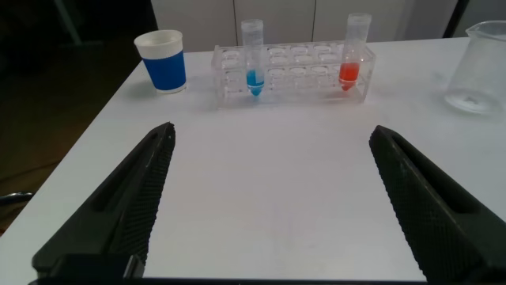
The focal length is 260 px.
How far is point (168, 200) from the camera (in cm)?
28.4
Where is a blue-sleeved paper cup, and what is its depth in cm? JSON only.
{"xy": [159, 52], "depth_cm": 40.5}
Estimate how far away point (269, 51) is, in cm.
40.7
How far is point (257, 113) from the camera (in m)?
0.399
